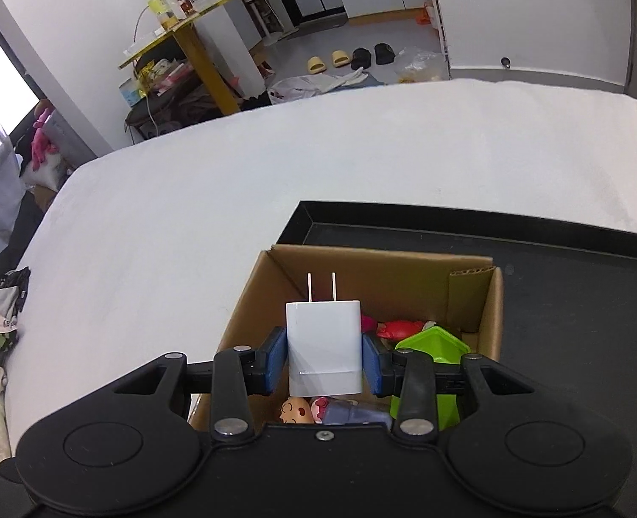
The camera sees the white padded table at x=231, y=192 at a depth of 452 millimetres.
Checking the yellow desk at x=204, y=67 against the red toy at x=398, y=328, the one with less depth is the red toy.
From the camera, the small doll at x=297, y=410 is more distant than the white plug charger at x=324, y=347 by 80 millimetres.
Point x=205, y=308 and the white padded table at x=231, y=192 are 191 millimetres apart.
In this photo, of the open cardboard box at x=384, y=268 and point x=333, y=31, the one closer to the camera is the open cardboard box at x=384, y=268.
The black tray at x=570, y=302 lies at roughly 201 millimetres from the camera.
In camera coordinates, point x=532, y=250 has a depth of 239 millimetres.
